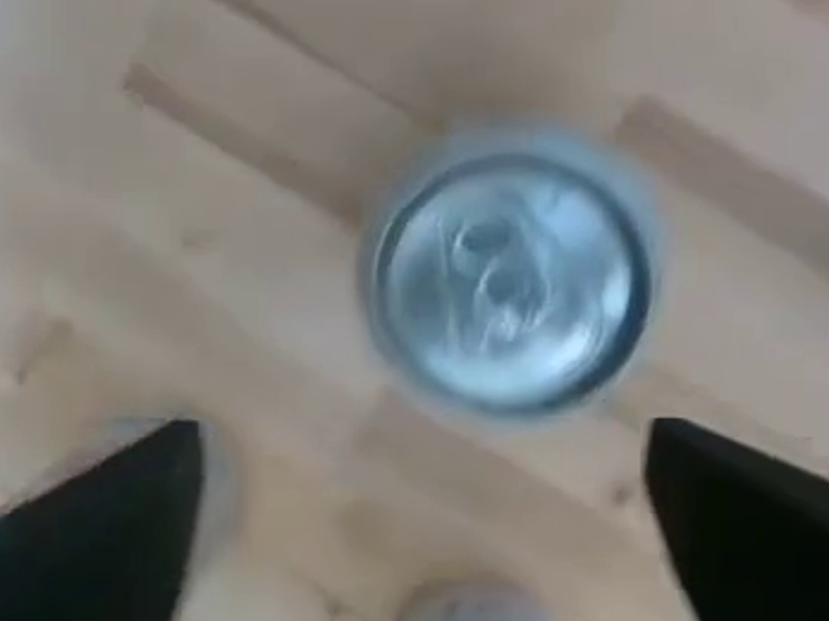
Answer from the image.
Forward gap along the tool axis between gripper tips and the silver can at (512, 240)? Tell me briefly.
The silver can at (512, 240): 5.0 cm.
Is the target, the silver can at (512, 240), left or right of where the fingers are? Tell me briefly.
The answer is right.
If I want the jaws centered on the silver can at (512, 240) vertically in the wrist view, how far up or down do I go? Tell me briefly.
Offset is 1.9 cm up.
